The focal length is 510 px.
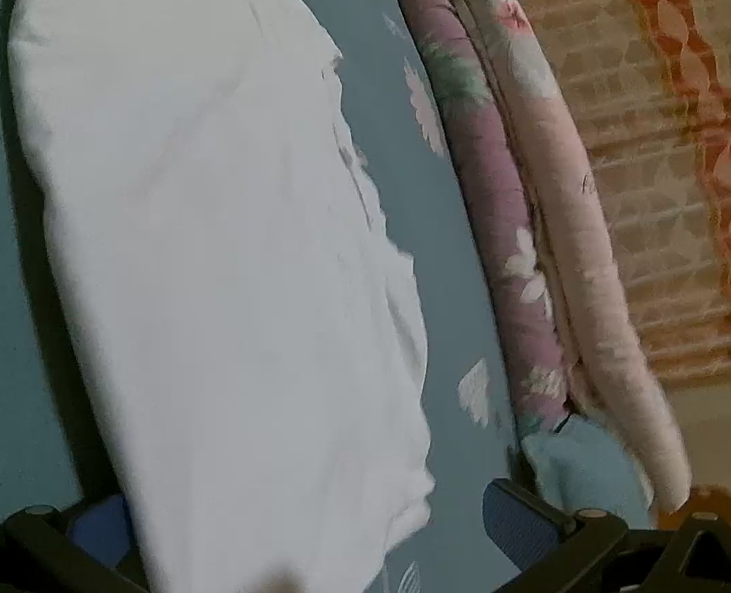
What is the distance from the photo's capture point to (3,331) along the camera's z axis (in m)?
0.110

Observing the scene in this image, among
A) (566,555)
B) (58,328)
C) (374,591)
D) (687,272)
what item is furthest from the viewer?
(687,272)

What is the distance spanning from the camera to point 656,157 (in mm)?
2094

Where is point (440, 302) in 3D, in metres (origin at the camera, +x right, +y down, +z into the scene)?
(0.075, 0.005, 0.514)

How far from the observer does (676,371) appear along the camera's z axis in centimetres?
213.5

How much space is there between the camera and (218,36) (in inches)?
9.54

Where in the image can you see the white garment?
(213,233)

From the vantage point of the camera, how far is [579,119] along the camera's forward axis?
87.01 inches

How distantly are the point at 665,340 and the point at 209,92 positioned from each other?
8.051ft

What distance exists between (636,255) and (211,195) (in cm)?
238.7

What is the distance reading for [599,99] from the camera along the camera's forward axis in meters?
2.163

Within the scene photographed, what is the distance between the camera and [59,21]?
143mm

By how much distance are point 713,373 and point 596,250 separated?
1.884 m

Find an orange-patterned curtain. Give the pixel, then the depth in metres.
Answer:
(718,150), 1.962 metres

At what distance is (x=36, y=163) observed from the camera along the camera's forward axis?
0.420 feet

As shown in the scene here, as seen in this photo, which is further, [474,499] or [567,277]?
[567,277]

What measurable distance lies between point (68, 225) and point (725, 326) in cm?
261.1

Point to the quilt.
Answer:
[517, 177]

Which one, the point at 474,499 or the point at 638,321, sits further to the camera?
the point at 638,321

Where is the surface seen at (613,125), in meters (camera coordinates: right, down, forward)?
(1.176, -0.837, 2.155)
